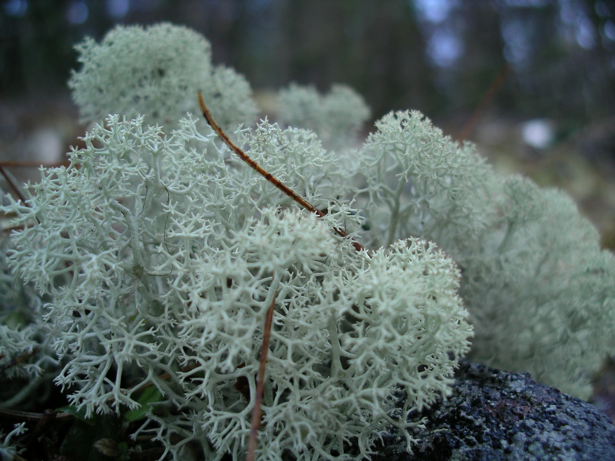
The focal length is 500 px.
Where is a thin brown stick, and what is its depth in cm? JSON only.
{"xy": [264, 171], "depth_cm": 10.1}
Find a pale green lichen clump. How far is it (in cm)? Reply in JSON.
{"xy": [157, 78], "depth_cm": 13.2}
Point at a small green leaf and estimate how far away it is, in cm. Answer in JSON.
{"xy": [144, 404], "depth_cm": 9.8}
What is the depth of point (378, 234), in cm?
12.2
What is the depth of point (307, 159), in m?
0.107
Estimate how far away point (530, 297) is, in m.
0.132
